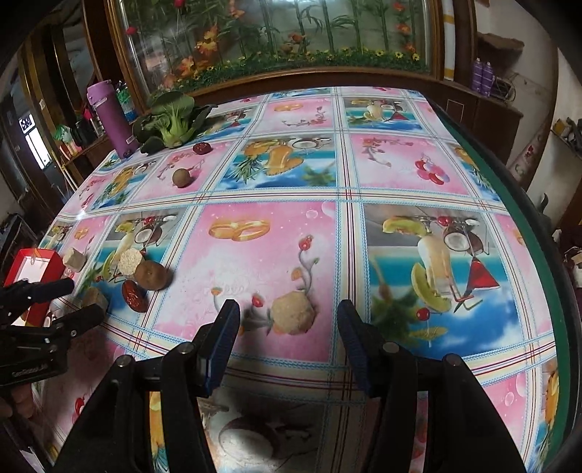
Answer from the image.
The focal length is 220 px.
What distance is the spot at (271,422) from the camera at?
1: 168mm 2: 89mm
2: 89mm

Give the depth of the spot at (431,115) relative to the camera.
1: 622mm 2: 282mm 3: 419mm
2: 282mm

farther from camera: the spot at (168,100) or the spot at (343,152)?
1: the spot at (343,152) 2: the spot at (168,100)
2: the spot at (168,100)

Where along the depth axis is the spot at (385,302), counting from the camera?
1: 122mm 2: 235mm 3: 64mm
1: 122mm

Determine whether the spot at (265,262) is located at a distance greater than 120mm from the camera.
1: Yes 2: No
1: Yes

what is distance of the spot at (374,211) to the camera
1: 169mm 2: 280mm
1: 169mm

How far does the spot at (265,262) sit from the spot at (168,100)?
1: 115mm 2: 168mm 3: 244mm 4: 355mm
4: 355mm

